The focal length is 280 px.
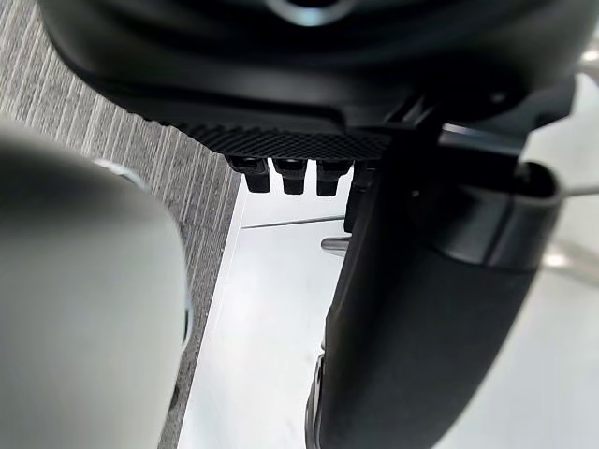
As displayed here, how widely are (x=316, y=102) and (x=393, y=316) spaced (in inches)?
1.48

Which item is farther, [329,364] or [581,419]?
[581,419]

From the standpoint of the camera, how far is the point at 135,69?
0.043m

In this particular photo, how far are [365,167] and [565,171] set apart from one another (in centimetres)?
9.4

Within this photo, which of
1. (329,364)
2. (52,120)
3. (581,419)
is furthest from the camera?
(52,120)

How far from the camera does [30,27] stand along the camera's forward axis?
0.466 metres

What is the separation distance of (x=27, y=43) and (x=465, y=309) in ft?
2.454

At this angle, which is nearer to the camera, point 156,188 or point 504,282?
point 504,282

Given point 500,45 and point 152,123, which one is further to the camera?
point 152,123

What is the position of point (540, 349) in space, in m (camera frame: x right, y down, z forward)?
(0.100, 0.050, 0.123)

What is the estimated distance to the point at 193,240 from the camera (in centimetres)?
59.5

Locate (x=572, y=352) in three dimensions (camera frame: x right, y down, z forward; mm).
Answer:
(105, 47, 112)

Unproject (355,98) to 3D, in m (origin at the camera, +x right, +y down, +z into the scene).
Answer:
(0.007, -0.022, 0.046)

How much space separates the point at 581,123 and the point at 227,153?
15.1cm

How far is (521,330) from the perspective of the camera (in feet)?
0.434

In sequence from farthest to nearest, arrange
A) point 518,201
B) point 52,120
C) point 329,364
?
point 52,120 → point 329,364 → point 518,201

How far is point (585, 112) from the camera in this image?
12.1cm

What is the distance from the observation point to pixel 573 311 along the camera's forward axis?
115 millimetres

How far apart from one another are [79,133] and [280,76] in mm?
636

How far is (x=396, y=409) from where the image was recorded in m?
0.055

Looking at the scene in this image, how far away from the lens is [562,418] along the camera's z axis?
10.9 cm

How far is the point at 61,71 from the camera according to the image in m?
0.488

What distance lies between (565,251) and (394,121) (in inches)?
4.87
